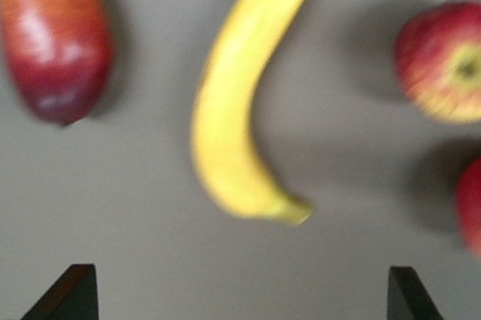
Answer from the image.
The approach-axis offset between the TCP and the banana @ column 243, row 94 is 155 mm.
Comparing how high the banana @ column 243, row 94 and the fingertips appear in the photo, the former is higher.
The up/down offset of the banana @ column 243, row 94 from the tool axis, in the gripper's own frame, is 56 mm up.
